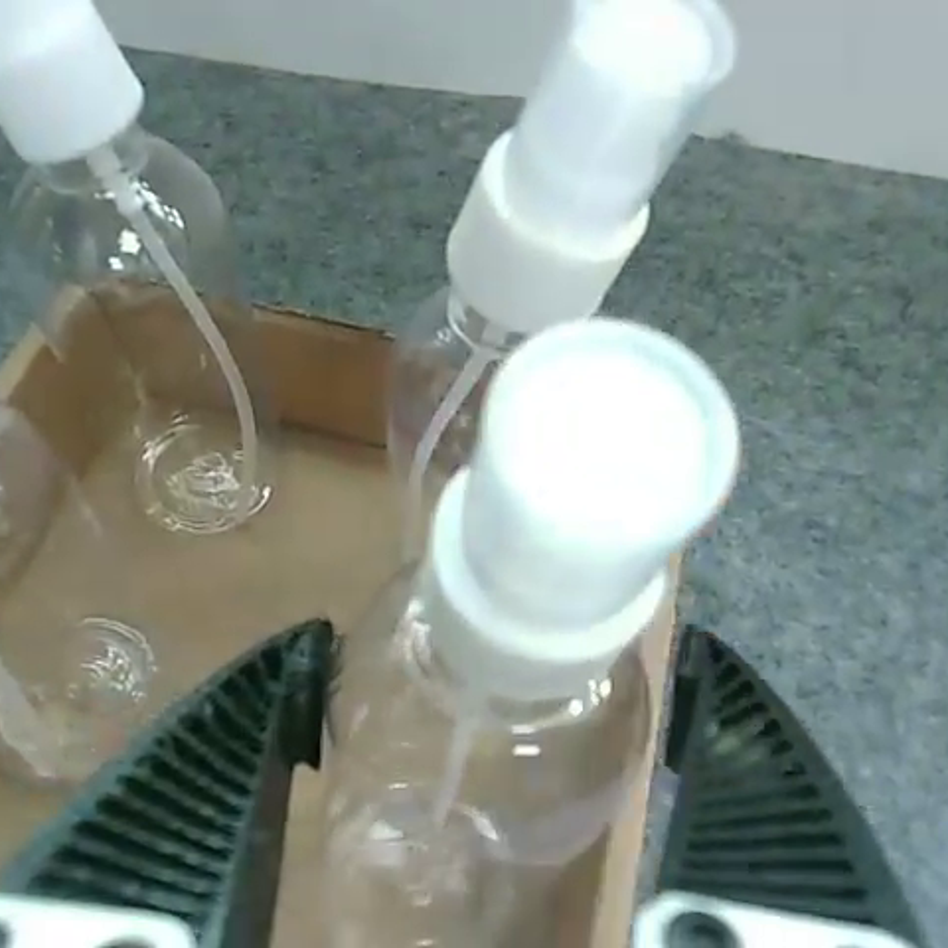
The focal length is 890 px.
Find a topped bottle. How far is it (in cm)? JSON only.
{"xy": [552, 218], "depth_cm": 10.6}
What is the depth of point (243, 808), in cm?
9.1
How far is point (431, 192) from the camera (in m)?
0.29
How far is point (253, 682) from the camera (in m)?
0.11
